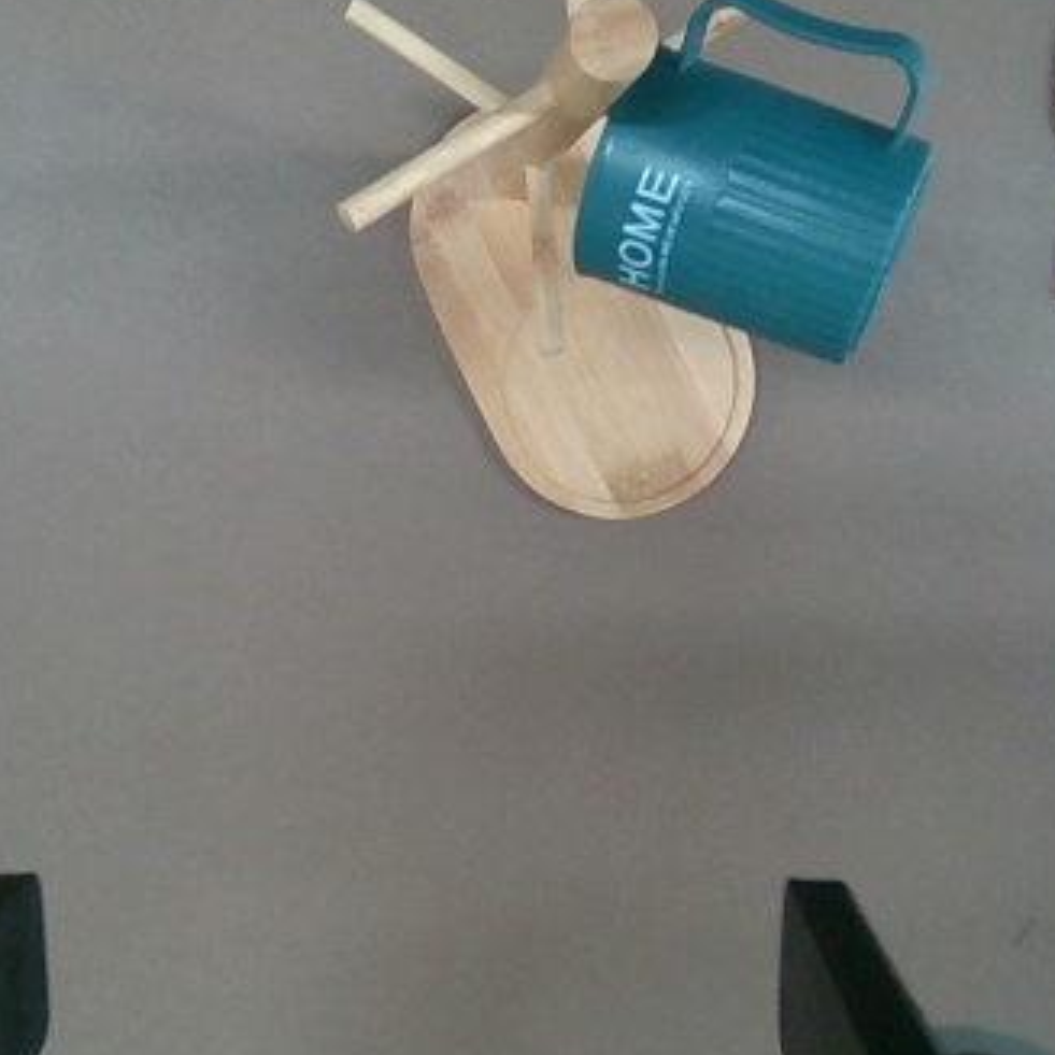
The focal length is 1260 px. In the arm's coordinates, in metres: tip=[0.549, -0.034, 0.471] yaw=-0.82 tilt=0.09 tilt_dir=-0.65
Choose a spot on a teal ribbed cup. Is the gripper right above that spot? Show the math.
Teal ribbed cup: pixel (743, 201)
Going straight down, the gripper lands at: (389, 537)
Gap right in the picture ≈ 0.108 m
Gap up in the picture ≈ 0.129 m
Picture right, in the arm's axes = (cos(yaw), sin(yaw)) = (cos(-0.82), sin(-0.82)) = (0.682, -0.731)
Picture up, in the arm's axes = (-sin(yaw), cos(yaw)) = (0.731, 0.682)
Move = gap right * picture right + gap up * picture up = 0.108 * (0.682, -0.731) + 0.129 * (0.731, 0.682) = (0.168, 0.009) m
Goal = tip + move = (0.549, -0.034) + (0.168, 0.009) = (0.717, -0.025) m
Length of the move = sqrt(0.168^2 + 0.009^2) = 0.168 m
Lined up (within 0.02 m)? 0.168 >= 0.02, so no
